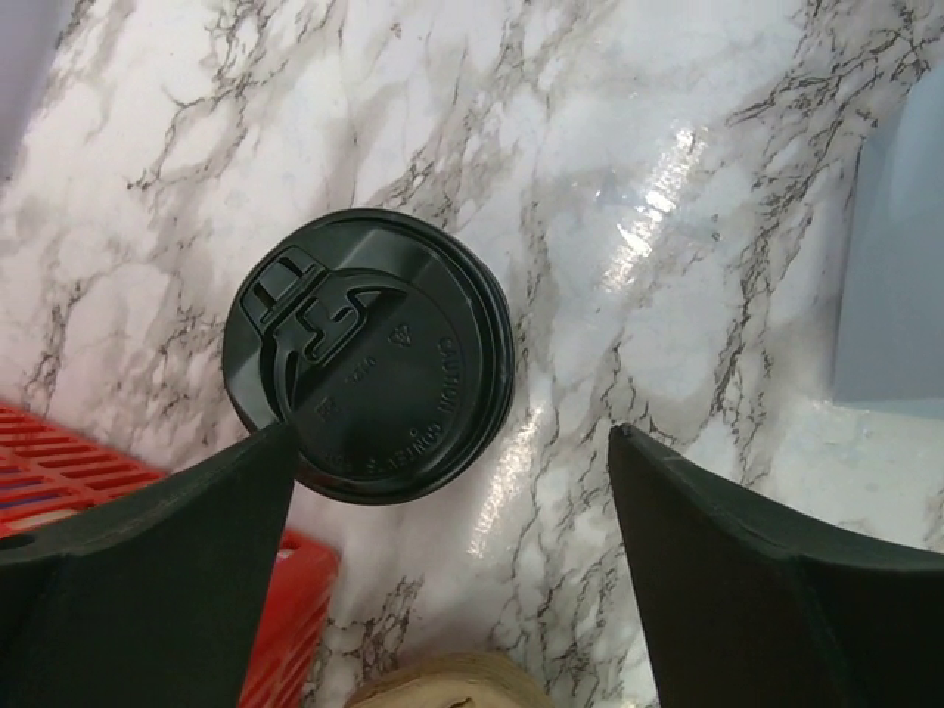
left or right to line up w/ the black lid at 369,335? left
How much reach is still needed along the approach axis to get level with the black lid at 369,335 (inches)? 1.2 in
